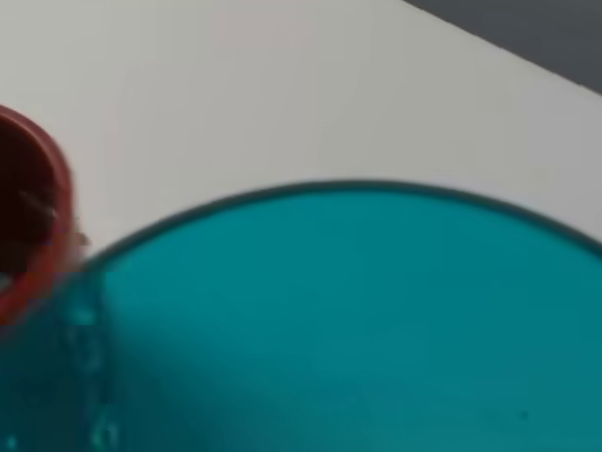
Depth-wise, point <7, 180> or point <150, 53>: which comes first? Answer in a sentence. It looks like point <7, 180> is nearer.
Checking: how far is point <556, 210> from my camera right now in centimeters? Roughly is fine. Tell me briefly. Somewhere near 35 cm.
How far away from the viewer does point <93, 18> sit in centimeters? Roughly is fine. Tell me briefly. Approximately 40 cm.
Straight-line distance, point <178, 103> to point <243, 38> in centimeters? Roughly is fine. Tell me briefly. roughly 4 cm
